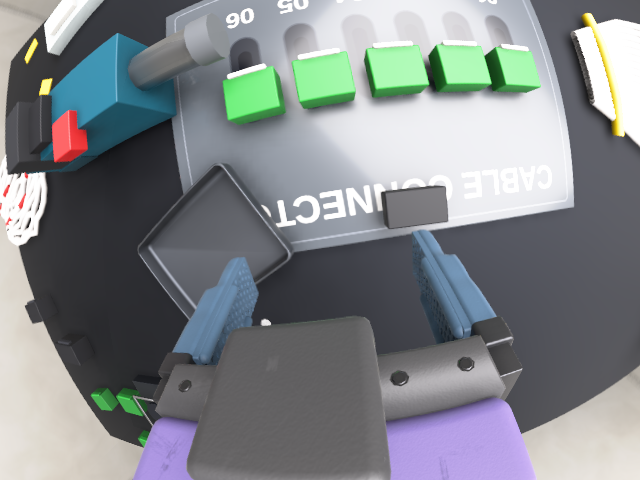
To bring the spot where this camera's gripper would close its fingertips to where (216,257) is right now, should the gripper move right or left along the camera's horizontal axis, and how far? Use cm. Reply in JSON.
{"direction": "left", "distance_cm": 14.0}

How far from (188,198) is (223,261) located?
93mm

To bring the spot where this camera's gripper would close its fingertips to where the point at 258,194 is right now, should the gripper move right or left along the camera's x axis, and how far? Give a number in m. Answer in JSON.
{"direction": "left", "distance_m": 0.079}

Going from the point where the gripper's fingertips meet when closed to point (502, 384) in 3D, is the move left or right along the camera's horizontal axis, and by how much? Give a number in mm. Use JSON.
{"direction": "right", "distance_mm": 38}

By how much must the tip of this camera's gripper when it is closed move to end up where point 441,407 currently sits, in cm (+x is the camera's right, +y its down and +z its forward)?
(2.2, 2.4, -10.7)

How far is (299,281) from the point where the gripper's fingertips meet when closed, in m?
0.205

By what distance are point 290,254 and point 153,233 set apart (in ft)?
0.630

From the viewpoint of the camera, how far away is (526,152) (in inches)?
10.93

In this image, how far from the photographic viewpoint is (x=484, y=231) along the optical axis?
0.321 metres

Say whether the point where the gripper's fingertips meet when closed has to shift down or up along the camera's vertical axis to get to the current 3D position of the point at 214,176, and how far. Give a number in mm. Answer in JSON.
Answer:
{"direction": "up", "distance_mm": 92}

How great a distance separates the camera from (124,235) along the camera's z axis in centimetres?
36.6

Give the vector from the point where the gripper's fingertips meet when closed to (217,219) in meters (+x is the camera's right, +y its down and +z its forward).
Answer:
(-0.134, -0.040, 0.171)

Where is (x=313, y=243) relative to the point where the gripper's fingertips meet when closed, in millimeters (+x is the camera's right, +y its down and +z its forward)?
(-14, -10, 171)

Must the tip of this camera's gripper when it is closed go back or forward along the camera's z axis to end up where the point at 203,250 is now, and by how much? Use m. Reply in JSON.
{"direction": "forward", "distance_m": 0.182}

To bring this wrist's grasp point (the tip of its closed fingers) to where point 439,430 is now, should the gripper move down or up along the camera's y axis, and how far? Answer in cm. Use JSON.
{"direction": "down", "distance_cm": 2.6}

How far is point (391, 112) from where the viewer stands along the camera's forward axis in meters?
0.286

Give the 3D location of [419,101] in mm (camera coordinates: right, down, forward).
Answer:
(116, -161, 279)

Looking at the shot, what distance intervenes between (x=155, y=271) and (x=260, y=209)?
0.180 metres

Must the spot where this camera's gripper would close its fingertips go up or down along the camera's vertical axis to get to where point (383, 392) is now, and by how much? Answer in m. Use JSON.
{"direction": "down", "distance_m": 0.022}

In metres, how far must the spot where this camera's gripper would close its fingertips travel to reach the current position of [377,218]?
0.174
